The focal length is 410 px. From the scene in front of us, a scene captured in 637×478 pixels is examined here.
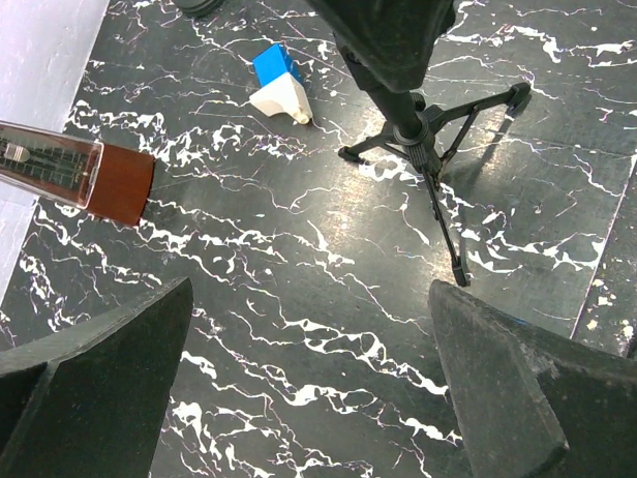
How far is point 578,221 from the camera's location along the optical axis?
29.4cm

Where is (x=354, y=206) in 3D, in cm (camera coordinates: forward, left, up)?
(37.5, -3.3, 3.0)

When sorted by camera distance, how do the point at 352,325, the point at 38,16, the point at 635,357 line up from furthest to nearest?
1. the point at 38,16
2. the point at 352,325
3. the point at 635,357

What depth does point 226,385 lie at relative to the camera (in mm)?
407

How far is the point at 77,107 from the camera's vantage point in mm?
608

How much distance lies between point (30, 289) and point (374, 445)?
1.790ft

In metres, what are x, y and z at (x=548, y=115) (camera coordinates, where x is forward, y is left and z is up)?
(0.314, -0.179, 0.096)

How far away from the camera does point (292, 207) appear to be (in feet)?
1.33

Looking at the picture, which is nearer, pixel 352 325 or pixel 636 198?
pixel 636 198

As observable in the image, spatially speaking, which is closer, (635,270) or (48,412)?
(48,412)

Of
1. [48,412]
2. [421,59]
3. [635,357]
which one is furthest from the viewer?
[635,357]

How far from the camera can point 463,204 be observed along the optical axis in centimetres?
33.2

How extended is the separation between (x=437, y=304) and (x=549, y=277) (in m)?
0.20

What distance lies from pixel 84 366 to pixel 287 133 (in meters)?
0.37

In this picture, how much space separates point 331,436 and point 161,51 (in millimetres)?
513

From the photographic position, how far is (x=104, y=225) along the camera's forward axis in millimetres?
533

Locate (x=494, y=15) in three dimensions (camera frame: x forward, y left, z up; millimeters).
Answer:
(344, -151, 192)

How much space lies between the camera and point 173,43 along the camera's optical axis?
1.735 feet

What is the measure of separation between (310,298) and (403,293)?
8.8 centimetres

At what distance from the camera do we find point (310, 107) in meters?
0.41

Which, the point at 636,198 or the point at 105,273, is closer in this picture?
the point at 636,198

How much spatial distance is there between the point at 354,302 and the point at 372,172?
11.9 centimetres

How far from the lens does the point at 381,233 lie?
36.0 cm
